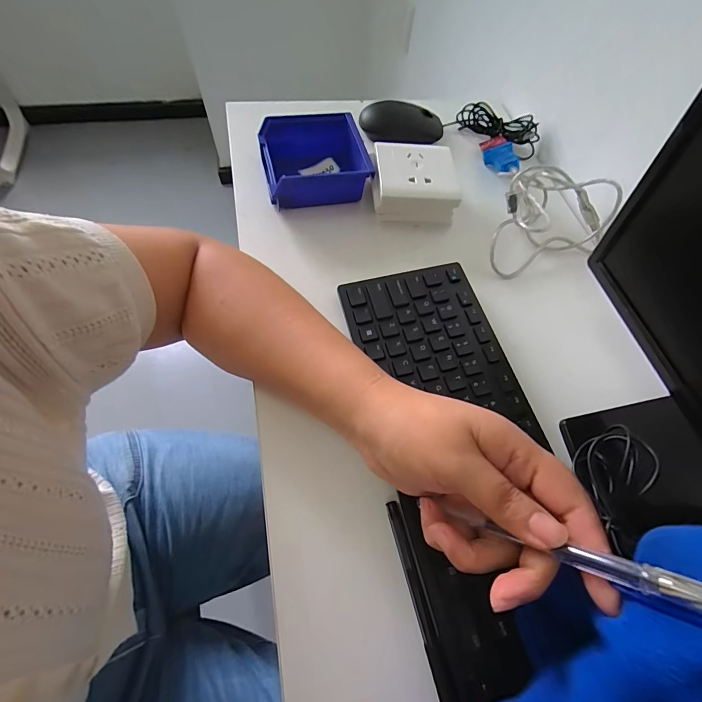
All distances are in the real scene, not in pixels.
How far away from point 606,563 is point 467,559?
0.207ft

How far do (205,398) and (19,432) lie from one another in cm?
97.5

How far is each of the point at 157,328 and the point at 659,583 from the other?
34.6cm

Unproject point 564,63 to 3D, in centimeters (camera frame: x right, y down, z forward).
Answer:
(33.9, -45.7, 57.3)

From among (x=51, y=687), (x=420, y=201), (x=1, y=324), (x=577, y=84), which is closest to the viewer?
(x=1, y=324)

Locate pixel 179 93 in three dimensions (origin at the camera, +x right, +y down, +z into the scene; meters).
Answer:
(-0.633, -0.962, 1.389)

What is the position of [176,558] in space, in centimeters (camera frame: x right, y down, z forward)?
(-18.8, 22.3, 42.4)

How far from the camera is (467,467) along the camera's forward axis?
0.617 feet

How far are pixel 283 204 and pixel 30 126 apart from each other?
5.586 ft

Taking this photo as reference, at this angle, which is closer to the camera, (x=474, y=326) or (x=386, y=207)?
(x=474, y=326)

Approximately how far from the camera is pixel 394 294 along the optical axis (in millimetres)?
351

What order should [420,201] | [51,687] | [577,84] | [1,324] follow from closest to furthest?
[1,324], [51,687], [420,201], [577,84]

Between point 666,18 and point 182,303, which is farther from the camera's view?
point 666,18

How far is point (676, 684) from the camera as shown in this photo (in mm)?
139

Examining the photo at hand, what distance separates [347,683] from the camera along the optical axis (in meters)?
0.24

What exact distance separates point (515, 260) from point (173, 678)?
553 millimetres

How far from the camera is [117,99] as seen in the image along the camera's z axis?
139.6 cm

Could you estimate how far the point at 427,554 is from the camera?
0.26 m

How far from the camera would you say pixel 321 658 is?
0.24 meters

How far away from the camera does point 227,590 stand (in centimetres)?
50.0

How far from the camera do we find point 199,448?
1.577ft

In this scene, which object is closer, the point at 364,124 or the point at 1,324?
the point at 1,324

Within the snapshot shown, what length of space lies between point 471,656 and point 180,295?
1.059 ft
